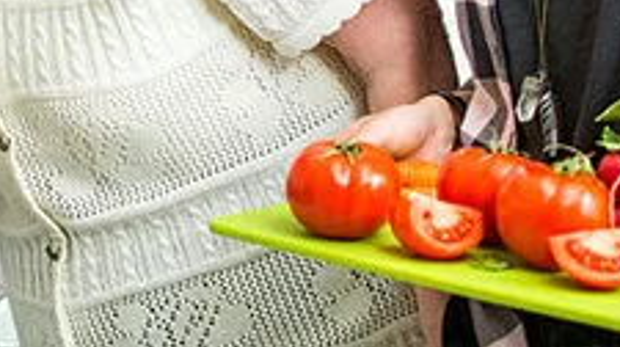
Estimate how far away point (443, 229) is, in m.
1.385
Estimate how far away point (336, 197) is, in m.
1.427
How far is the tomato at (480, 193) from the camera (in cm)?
141.1
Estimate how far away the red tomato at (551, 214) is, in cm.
133.2
